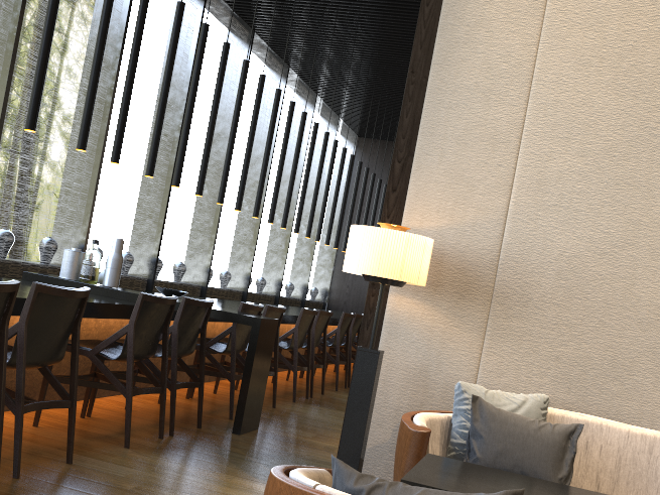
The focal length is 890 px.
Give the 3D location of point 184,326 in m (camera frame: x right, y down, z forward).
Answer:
(-0.88, 0.48, 5.37)

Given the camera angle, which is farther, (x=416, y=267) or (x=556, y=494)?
(x=416, y=267)

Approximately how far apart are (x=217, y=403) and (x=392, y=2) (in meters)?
4.46

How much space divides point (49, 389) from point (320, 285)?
11.3m

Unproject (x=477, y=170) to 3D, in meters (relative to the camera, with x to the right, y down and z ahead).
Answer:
(0.69, -0.36, 4.21)

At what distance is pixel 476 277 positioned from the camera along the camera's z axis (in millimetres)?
4162

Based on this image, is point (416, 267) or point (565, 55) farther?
point (565, 55)

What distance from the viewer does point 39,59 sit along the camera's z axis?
16.1 feet

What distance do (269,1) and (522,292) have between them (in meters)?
6.38

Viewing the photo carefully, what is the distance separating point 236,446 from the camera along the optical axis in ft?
17.3

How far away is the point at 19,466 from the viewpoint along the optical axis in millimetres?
3685

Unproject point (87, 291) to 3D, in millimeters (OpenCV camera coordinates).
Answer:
(-1114, 204, 4060)

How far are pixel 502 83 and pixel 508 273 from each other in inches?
35.0

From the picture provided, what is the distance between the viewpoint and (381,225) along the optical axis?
3.96m

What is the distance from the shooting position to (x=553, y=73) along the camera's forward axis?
4165 mm

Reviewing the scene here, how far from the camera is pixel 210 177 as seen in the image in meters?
10.5

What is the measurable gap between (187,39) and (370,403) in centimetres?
650

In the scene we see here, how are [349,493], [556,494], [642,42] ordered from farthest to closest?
[642,42] → [556,494] → [349,493]

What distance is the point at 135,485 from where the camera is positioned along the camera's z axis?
393 cm

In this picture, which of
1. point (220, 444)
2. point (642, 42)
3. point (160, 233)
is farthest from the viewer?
point (160, 233)

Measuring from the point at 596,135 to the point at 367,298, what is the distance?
50.4 inches

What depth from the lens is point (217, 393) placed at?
24.2 feet

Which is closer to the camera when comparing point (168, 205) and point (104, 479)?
point (104, 479)
